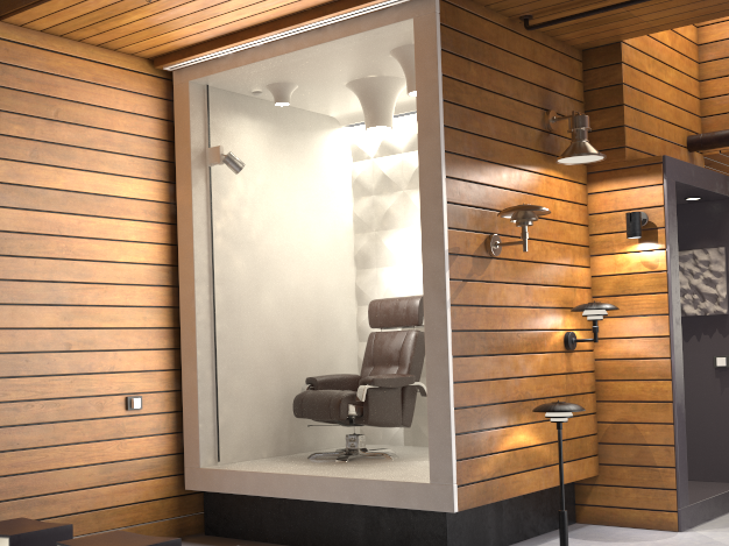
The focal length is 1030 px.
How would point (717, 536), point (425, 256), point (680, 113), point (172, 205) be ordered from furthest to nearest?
point (680, 113) → point (172, 205) → point (717, 536) → point (425, 256)

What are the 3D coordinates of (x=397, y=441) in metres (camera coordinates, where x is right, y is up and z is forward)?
(0.24, -1.24, 7.52)

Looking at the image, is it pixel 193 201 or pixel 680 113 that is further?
pixel 680 113

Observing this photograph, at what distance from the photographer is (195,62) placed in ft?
21.1

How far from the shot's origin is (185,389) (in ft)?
21.3

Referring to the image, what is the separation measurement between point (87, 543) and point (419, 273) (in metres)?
3.71

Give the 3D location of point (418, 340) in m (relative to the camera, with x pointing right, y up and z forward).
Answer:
(0.36, -0.45, 6.87)

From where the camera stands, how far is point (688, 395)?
25.0 ft

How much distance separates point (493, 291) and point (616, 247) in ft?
4.26

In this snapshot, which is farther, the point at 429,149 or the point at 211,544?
the point at 211,544

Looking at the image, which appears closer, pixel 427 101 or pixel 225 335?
pixel 427 101

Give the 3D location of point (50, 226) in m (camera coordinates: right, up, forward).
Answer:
(-1.80, 0.27, 5.86)

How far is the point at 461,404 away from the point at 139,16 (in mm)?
2771

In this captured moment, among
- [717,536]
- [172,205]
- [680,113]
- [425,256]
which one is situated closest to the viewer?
[425,256]

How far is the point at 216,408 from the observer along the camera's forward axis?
6520 mm

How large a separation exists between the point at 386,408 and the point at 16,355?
2303 mm

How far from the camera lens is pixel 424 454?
6.83 m

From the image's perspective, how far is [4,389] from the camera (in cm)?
552

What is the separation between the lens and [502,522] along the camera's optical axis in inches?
235

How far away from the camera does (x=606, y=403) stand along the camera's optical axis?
6628 millimetres

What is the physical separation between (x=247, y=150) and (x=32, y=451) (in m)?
2.49

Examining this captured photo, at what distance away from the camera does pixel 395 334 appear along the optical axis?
7015 millimetres

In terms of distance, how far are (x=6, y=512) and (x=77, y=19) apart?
2.75 meters
